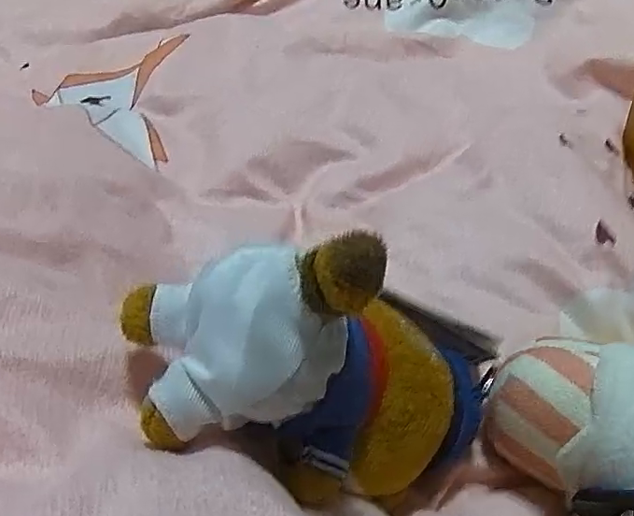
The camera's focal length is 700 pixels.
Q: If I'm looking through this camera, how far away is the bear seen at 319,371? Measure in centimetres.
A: 17.2
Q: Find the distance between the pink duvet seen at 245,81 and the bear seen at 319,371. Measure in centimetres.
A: 30.0
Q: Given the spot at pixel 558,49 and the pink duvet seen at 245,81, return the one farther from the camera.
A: spot at pixel 558,49
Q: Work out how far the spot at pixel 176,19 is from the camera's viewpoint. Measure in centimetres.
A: 48.6
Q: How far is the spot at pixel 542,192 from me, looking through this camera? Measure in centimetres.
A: 35.0
